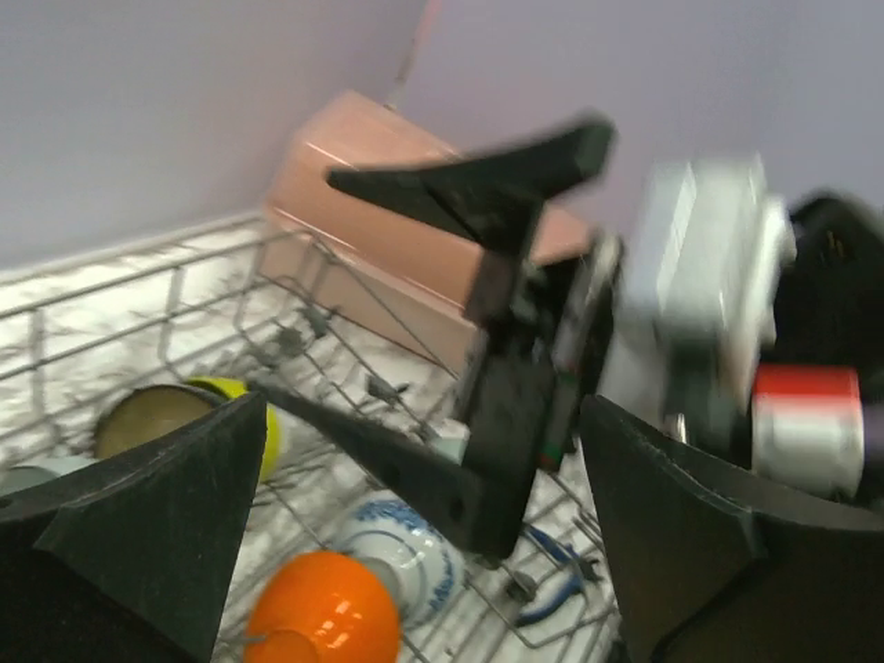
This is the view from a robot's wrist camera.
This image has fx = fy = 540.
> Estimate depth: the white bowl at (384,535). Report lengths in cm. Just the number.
42.2
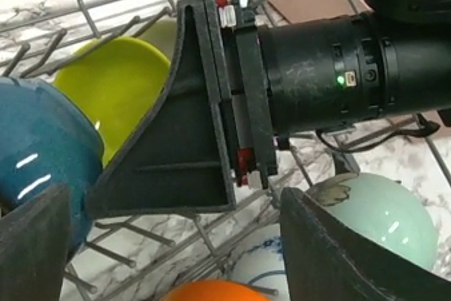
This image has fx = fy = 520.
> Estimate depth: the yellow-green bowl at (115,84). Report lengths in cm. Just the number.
38.7
